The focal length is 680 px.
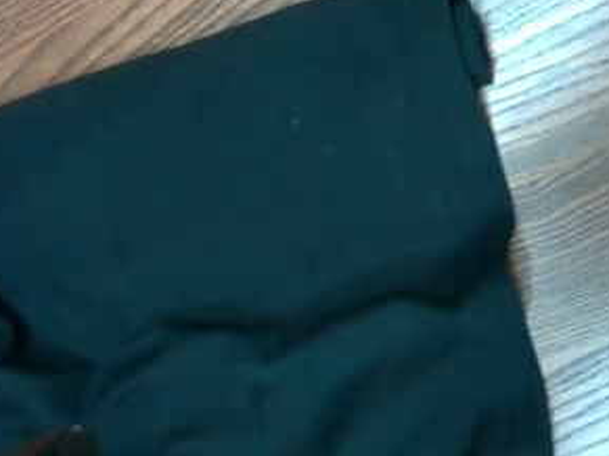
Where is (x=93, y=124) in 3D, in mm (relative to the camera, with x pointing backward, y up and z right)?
(-421, 61, -121)

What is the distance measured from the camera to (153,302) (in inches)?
17.02

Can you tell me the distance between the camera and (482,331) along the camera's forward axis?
0.36m

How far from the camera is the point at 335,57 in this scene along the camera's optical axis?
35.8cm

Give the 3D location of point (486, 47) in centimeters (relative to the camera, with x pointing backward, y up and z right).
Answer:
(-33.2, 9.2, 9.2)

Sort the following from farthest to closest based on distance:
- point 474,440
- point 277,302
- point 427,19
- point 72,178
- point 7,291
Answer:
point 7,291 → point 72,178 → point 277,302 → point 474,440 → point 427,19

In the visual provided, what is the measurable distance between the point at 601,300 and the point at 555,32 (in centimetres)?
13.9

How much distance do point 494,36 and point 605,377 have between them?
18.8 cm

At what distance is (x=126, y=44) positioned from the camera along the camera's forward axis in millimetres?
409

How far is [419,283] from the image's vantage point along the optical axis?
0.37 metres

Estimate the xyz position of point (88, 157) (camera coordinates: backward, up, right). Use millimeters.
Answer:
(-427, 42, -125)

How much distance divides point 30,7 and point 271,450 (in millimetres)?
301

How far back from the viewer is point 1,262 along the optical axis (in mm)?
469

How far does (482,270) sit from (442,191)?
0.05 m

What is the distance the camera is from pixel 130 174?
16.50 inches

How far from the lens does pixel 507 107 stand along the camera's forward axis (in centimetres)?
33.3

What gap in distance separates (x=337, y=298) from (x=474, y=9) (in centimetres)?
17.3

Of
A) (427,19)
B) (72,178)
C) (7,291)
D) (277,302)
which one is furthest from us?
(7,291)

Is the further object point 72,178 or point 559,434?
point 72,178

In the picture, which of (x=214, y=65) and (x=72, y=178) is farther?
(x=72, y=178)

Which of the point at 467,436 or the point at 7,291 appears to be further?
the point at 7,291

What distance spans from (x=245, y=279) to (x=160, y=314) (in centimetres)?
6.4

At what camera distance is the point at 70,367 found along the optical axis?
46.6 cm
